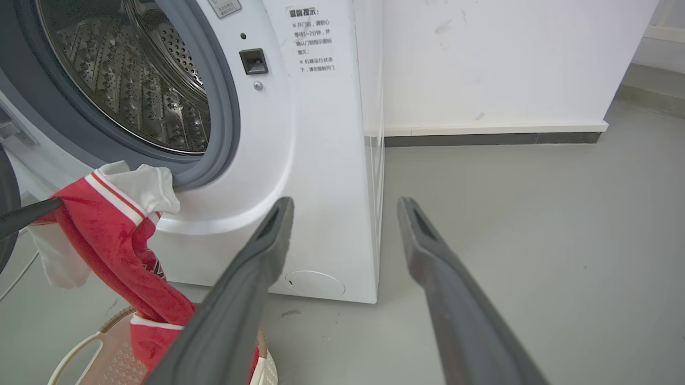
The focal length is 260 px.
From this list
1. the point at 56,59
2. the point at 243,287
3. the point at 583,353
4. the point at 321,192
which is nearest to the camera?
the point at 243,287

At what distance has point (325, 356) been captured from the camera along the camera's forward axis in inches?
19.34

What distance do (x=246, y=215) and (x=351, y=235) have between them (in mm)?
162

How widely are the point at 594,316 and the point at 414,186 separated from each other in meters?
0.486

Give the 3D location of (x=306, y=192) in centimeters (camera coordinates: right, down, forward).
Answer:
(-4.3, 0.4, 33.1)

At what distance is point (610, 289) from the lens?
501mm

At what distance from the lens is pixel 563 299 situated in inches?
19.87

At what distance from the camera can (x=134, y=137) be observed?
1.511ft

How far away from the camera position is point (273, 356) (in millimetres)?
502

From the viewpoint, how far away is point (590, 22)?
2.027ft

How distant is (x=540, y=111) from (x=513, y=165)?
0.184 m

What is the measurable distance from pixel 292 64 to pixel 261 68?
0.146 ft

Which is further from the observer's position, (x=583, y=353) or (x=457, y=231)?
(x=457, y=231)

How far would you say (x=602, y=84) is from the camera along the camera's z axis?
706 mm

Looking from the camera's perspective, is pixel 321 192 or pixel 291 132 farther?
pixel 321 192

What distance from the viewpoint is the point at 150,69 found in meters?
0.632

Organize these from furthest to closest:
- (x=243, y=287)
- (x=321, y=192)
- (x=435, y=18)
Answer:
(x=435, y=18) → (x=321, y=192) → (x=243, y=287)

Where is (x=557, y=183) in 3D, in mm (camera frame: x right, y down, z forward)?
(611, -17, 728)

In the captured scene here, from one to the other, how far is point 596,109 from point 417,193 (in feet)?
1.955

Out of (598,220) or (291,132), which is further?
(598,220)

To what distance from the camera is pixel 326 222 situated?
36.6 cm

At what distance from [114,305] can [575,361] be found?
98.4 centimetres

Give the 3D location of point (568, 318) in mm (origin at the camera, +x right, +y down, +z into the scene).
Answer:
(431, 247, 478)
